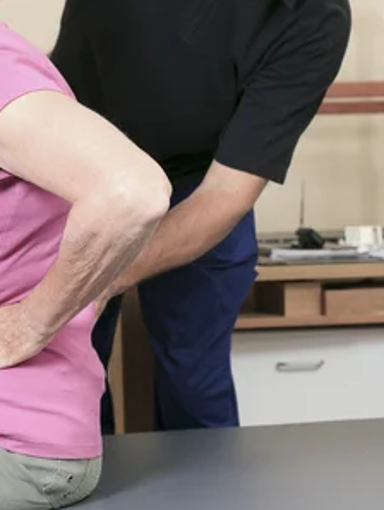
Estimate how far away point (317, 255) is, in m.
2.89
